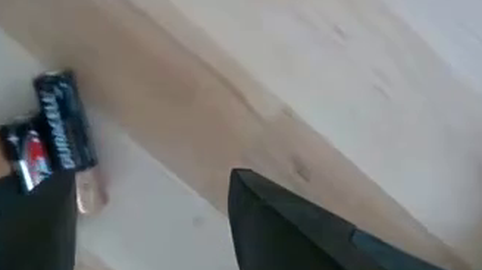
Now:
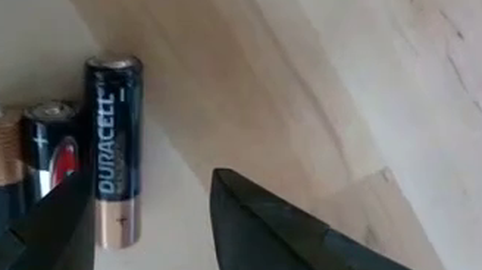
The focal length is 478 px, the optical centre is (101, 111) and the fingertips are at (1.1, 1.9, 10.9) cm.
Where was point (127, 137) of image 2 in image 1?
[71, 122]
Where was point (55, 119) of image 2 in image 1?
[21, 122]
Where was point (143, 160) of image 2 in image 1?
[92, 139]
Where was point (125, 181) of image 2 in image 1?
[81, 155]
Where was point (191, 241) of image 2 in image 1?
[152, 196]
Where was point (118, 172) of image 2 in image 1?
[73, 150]
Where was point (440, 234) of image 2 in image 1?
[353, 150]
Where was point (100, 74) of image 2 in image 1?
[43, 83]
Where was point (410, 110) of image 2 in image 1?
[285, 57]
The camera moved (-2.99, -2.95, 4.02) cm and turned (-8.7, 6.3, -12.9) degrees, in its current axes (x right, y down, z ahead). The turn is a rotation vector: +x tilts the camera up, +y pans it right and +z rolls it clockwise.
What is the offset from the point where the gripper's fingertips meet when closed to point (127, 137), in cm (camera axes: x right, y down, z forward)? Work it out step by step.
Match in image 1: (71, 122)
Lens distortion: small
Corrected for the turn = (71, 122) rotated by (8.7, -6.3, 12.9) degrees = (24, 36)
Disparity in x = 24 − 127 = -103 px
Pixels from centre = 24 − 101 = -77 px
Depth = (focal length × move right − pixels from centre × move ahead) ÷ disparity = (478 × (-2.99) − (-77) × 4.02) ÷ (-103) = (-1429.22 − (-309.54)) ÷ (-103) = -1119.68 ÷ (-103) = 10.9 cm
Right of the camera = (x − centre x) × depth ÷ focal length = (127 − 101) × 10.9 ÷ 478 = 0.6 cm
Down from the camera = (y − centre y) × depth ÷ focal length = (137 − 111) × 10.9 ÷ 478 = 0.6 cm
From the fingertips = (right, down, depth) − fingertips = (0.6, 0.6, 10.9) − (1.1, 1.9, 10.9) = (-0.5, -1.3, 0.0) cm
Between the fingers? maybe
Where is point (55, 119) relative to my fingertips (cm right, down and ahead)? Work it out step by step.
Match in image 1: (21, 122)
Lens distortion: small
Corrected for the turn = (21, 122) rotated by (8.7, -6.3, 12.9) degrees = (-27, 24)
Disparity in y = 24 − 119 = -95 px
Pixels from centre = 24 − 111 = -87 px
Depth = (focal length × move down − pixels from centre × move ahead) ÷ disparity = (478 × (-2.95) − (-87) × 4.02) ÷ (-95) = (-1410.1 − (-349.74)) ÷ (-95) = -1060.36 ÷ (-95) = 11.2 cm
Right of the camera = (x − centre x) × depth ÷ focal length = (55 − 101) × 11.2 ÷ 478 = -1.1 cm
Down from the camera = (y − centre y) × depth ÷ focal length = (119 − 111) × 11.2 ÷ 478 = 0.2 cm
From the fingertips = (right, down, depth) − fingertips = (-1.1, 0.2, 11.2) − (1.1, 1.9, 10.9) = (-2.2, -1.7, 0.3) cm
Between the fingers? maybe
